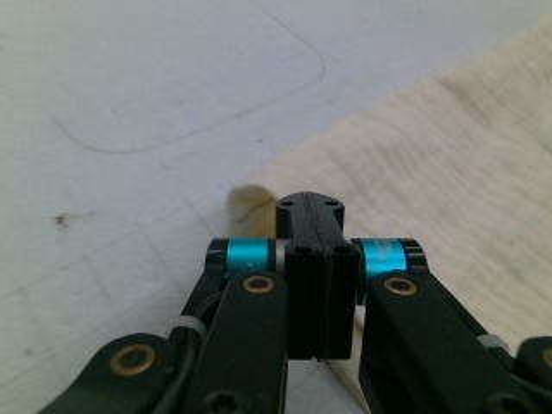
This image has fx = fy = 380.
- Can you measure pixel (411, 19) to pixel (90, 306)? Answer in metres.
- 0.278 m
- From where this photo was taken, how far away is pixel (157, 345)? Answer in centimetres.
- 5.7 cm
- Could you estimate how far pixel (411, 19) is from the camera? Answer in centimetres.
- 27.3 cm
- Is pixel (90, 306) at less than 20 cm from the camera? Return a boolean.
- true
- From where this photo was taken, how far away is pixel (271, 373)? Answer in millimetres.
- 51 mm
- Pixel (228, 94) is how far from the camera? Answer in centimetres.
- 18.5 cm
